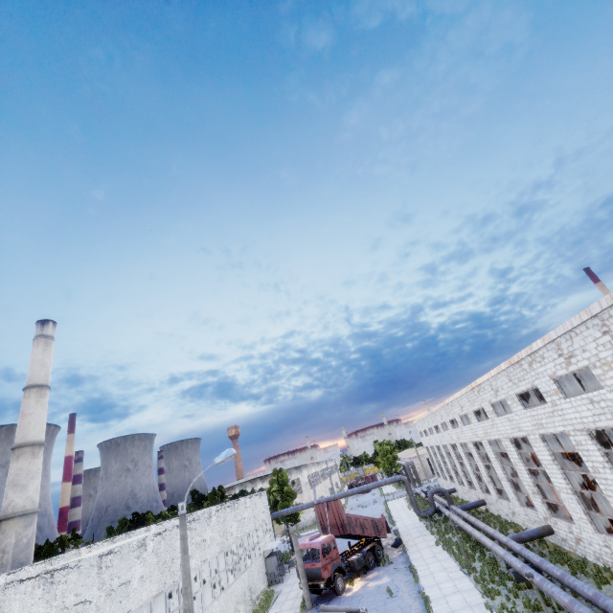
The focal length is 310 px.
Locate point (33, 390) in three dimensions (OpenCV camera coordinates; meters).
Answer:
(-30.08, 9.22, 33.72)

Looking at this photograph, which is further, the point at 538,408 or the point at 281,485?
the point at 281,485

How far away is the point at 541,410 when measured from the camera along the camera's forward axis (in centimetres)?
1777

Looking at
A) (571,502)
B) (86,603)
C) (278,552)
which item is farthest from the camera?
(278,552)

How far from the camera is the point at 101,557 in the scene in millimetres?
14008

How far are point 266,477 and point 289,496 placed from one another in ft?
62.1

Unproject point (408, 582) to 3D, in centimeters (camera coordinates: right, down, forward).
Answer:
(731, 1981, 2197)

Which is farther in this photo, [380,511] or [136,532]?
[380,511]

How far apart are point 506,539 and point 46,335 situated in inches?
1947

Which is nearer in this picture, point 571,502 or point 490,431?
point 571,502

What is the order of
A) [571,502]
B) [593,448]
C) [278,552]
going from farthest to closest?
[278,552], [571,502], [593,448]

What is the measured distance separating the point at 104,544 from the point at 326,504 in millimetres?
26996

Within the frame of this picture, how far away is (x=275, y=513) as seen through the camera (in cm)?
3678

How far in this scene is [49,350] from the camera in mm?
36719

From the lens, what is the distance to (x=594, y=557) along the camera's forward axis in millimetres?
17344

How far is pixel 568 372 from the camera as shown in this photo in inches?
580

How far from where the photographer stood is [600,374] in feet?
42.5

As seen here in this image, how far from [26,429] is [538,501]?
152ft

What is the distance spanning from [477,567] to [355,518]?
9.83m

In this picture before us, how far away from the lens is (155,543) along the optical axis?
17.5m

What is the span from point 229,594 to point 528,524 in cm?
2373

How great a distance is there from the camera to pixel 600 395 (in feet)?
43.7

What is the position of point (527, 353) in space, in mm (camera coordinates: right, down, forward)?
(12189, 2618, 16922)
